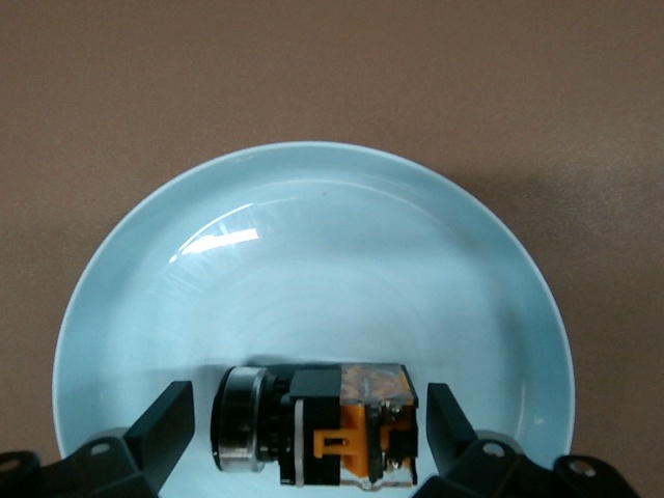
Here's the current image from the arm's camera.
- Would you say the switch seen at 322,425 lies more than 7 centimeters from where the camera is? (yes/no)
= yes
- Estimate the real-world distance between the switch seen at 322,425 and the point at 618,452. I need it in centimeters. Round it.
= 12
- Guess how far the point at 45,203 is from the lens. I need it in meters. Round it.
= 0.16
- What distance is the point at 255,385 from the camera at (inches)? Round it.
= 5
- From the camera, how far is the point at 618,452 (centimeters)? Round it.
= 16
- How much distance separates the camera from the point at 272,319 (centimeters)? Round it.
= 16
